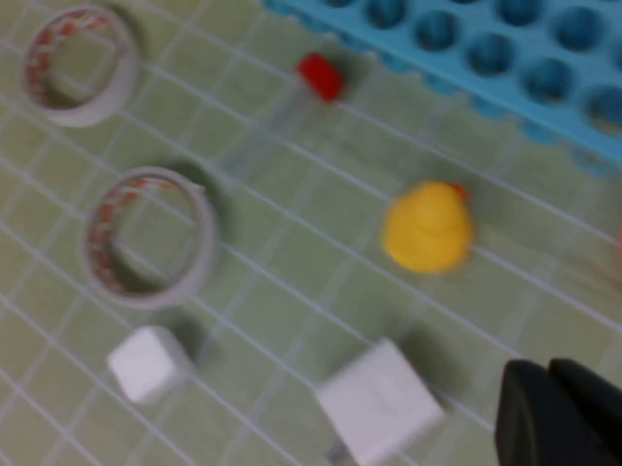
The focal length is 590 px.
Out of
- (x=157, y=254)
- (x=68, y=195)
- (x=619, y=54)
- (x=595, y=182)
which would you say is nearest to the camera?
(x=619, y=54)

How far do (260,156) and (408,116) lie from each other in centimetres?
9.8

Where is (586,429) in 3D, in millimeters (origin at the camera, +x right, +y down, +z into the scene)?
(41, 28, 86)

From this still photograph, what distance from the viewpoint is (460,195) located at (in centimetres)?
32.3

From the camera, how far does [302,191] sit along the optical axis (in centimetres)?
37.2

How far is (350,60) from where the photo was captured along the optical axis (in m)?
0.386

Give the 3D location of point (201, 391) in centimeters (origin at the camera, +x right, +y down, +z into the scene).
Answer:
(-6.1, 9.2, 35.7)

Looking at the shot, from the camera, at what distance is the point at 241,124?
39.5cm

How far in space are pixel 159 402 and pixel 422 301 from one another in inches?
6.72

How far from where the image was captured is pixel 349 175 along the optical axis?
0.367 m

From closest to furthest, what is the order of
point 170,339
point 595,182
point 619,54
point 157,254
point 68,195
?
point 619,54
point 595,182
point 170,339
point 157,254
point 68,195

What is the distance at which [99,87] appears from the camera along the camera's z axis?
43.3 cm

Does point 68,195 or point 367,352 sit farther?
point 68,195

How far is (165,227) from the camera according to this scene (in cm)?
39.2

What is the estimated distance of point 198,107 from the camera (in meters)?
0.406

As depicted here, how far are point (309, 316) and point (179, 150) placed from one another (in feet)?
0.487

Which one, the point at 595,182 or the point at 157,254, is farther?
the point at 157,254

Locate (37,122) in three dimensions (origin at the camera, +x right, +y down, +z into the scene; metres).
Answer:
(-0.197, -0.087, 0.438)

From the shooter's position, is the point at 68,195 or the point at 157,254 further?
the point at 68,195

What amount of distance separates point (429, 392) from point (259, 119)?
0.675 feet

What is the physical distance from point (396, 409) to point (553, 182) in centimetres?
15.5

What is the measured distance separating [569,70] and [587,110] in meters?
0.023

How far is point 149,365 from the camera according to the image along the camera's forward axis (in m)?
0.343
